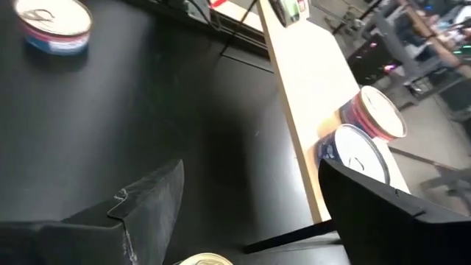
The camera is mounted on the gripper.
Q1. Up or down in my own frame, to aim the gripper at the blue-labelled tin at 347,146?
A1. down

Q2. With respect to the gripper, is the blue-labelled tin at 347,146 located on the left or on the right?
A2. right

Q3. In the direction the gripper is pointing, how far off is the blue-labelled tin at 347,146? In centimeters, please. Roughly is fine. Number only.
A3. 15

